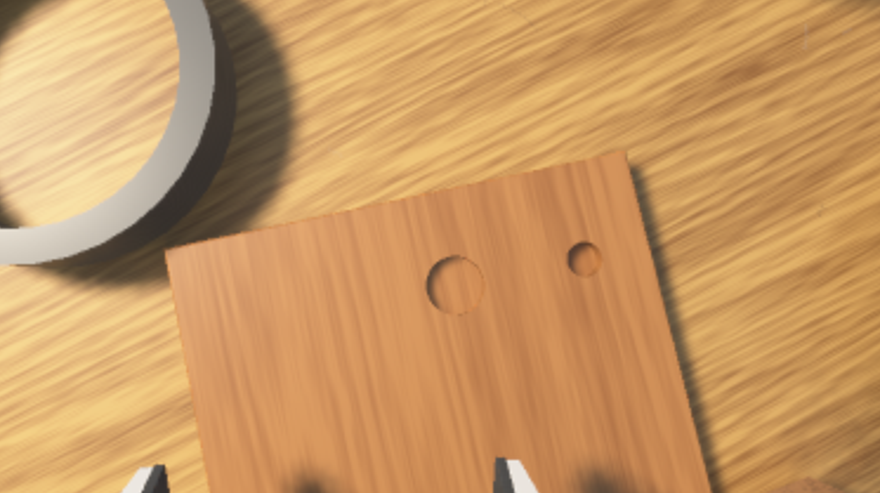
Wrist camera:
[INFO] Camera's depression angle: 84°
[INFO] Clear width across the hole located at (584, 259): 0.9 cm
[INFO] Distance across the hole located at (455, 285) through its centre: 1.5 cm
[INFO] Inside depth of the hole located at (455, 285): 0.3 cm
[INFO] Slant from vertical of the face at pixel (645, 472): 90°
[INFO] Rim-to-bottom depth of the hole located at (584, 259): 0.5 cm
